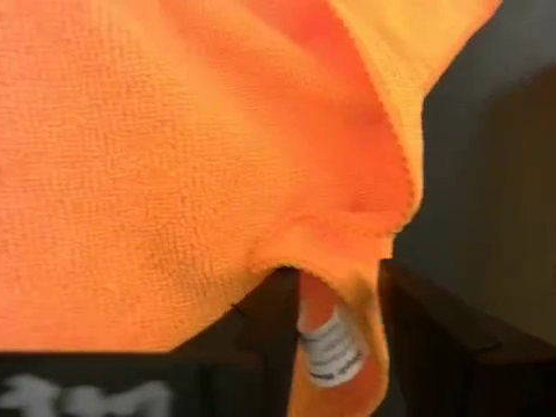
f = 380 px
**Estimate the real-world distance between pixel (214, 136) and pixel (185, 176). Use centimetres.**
1.5 cm

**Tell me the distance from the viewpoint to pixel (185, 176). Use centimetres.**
11.7 cm

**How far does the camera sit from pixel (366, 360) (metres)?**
0.108 m

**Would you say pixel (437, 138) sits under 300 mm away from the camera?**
Yes

